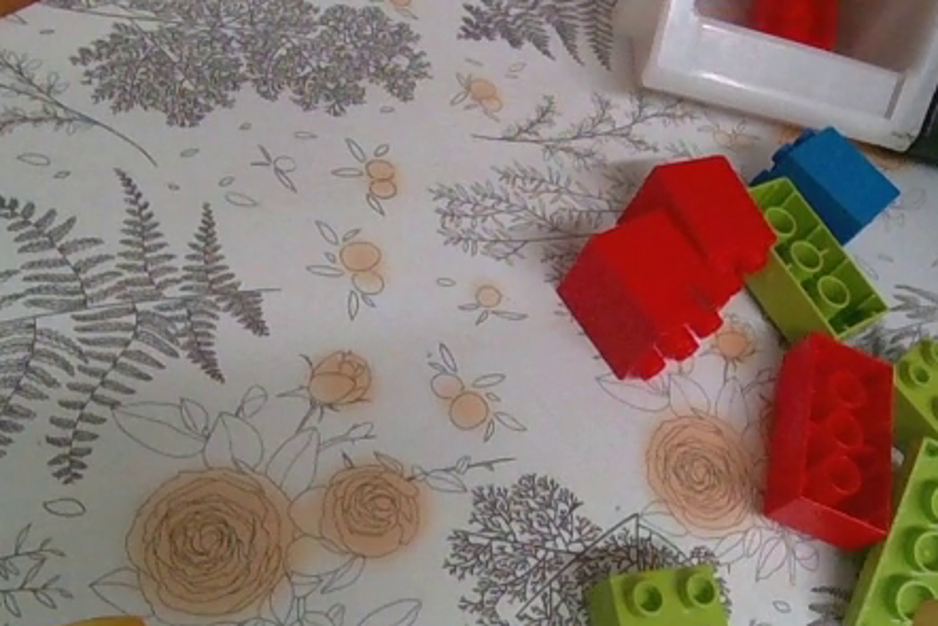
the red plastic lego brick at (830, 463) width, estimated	0.04 m.
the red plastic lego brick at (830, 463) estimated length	0.07 m.
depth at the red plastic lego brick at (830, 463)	0.26 m.
